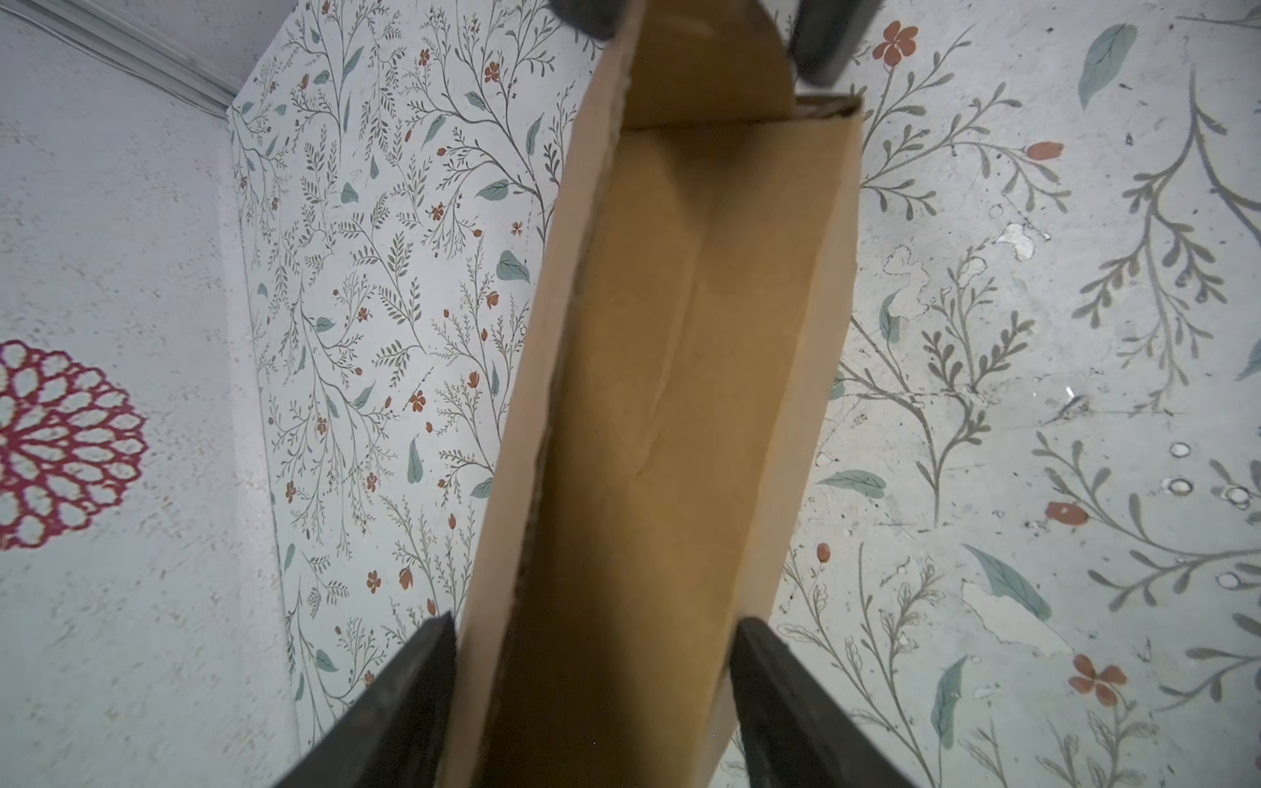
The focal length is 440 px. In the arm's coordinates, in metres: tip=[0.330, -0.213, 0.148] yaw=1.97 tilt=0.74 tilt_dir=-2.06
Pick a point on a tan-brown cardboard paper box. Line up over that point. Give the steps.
Tan-brown cardboard paper box: pixel (685, 340)
Going straight down, the gripper lands at: (600, 639)
Offset right in the picture ~ 0.022 m
Offset up in the picture ~ 0.058 m
Picture right, in the arm's axes = (cos(yaw), sin(yaw)) = (cos(1.97), sin(1.97)) = (-0.389, 0.921)
Picture up, in the arm's axes = (-sin(yaw), cos(yaw)) = (-0.921, -0.389)
Move = offset right * picture right + offset up * picture up = 0.022 * (-0.389, 0.921) + 0.058 * (-0.921, -0.389) = (-0.062, -0.002) m
New position = tip + move = (0.330, -0.213) + (-0.062, -0.002) = (0.268, -0.215) m
Distance to move = sqrt((-0.062)**2 + (-0.002)**2) = 0.062 m
Lined up before moving (within 0.02 m)? 0.062 >= 0.02, so no
